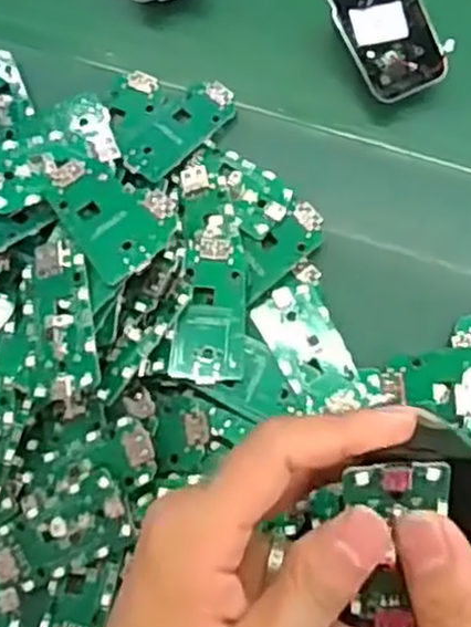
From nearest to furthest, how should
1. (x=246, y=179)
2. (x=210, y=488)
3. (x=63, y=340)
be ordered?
(x=210, y=488), (x=63, y=340), (x=246, y=179)

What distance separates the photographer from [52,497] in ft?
1.202

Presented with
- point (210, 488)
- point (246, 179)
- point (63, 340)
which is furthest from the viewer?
point (246, 179)

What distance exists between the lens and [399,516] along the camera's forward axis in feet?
0.829

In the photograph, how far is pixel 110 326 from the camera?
354mm

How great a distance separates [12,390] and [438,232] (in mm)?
207

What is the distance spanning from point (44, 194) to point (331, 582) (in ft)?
0.685

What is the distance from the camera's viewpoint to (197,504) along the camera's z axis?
243mm

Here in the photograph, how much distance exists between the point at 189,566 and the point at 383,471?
61 millimetres

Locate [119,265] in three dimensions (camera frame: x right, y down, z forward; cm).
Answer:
(-4.9, -2.2, 34.7)

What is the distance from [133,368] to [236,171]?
107mm

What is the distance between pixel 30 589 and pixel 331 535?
17.3 cm

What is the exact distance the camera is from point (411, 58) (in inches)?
15.33

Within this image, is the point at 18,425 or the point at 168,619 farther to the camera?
the point at 18,425

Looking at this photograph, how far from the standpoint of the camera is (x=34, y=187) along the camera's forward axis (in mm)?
364

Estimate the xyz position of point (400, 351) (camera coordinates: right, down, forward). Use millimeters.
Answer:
(76, 16, 367)

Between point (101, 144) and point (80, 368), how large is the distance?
10.9 cm

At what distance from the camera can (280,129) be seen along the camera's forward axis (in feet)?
1.295

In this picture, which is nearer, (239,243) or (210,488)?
(210,488)

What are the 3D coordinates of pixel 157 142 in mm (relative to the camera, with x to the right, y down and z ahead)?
(-38, -84, 386)

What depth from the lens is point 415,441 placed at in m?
0.251

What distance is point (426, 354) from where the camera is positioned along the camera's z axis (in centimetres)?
36.4

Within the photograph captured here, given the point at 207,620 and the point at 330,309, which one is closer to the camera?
the point at 207,620
